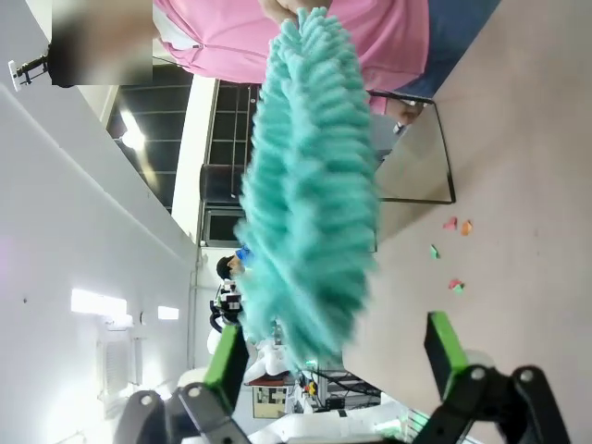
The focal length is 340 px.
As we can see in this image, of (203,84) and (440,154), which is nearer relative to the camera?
(440,154)

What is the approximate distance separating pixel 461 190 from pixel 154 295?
12.362 feet

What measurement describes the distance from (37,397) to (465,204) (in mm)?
2404

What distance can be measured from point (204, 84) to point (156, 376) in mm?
4621

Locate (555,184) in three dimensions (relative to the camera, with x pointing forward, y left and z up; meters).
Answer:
(0.287, -0.291, 0.052)

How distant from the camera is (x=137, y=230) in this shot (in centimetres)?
315.4

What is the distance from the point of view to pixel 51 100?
1.56 metres

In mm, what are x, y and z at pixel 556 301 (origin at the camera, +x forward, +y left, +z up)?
(279, -288, -75)

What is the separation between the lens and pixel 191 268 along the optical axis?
5.27 m

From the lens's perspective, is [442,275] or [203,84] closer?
[442,275]

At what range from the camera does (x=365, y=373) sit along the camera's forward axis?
34.94 inches

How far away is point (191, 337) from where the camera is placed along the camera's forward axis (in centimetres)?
517.3

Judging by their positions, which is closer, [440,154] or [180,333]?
[440,154]

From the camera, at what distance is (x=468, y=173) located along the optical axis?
1.528ft

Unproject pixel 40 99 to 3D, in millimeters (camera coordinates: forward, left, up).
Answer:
(1465, 1455, 772)

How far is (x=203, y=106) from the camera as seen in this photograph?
5303 millimetres

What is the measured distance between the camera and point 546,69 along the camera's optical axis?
276 mm

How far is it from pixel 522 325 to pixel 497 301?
0.198 feet

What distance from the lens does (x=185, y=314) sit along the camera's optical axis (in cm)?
486.9

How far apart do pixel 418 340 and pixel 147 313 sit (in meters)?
3.45

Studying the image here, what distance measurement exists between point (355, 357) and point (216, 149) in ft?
16.24

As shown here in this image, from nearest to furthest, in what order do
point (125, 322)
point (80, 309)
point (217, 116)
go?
point (80, 309)
point (125, 322)
point (217, 116)

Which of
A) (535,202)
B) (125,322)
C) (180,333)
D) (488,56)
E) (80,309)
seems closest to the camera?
(535,202)
